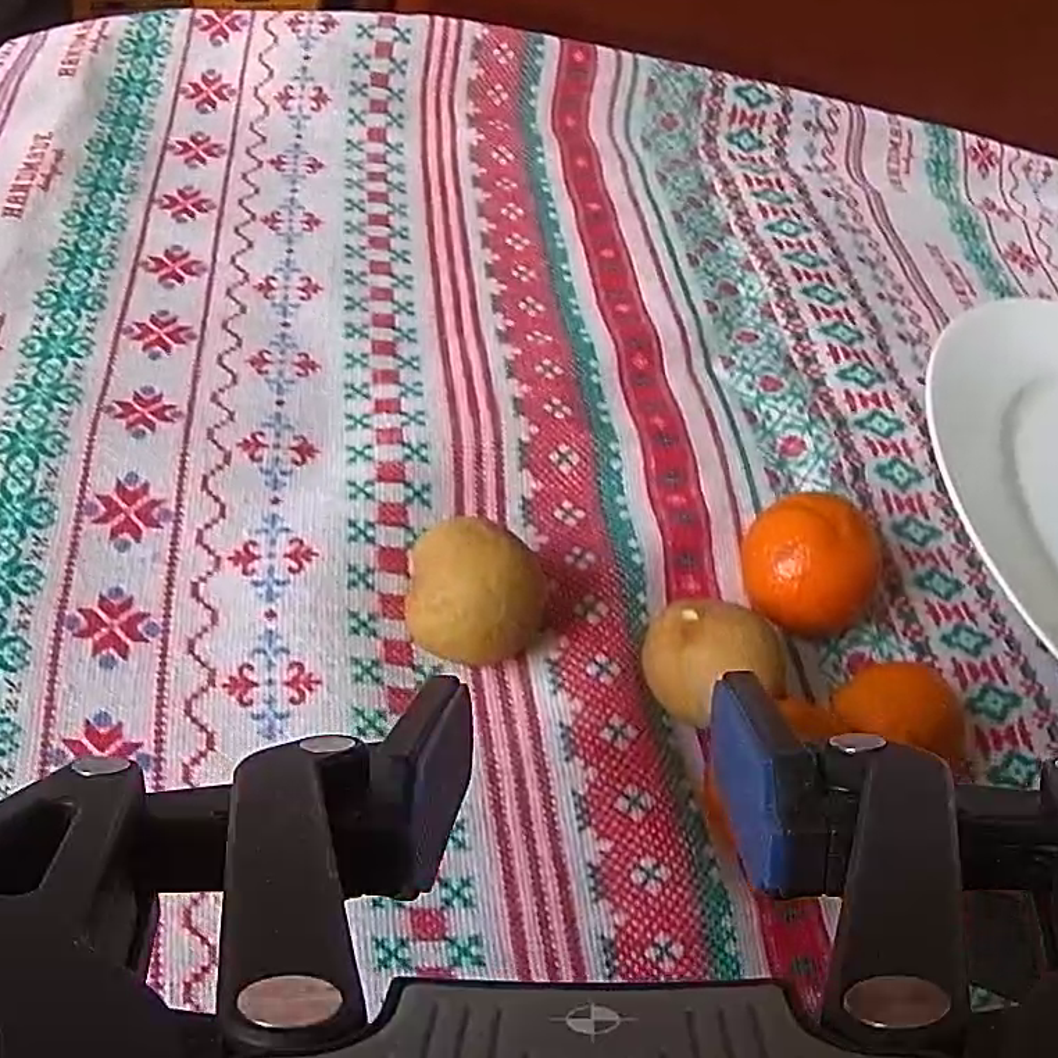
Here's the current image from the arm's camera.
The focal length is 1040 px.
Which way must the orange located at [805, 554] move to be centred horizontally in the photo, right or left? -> Left
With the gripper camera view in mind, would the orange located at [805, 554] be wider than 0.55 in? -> Yes
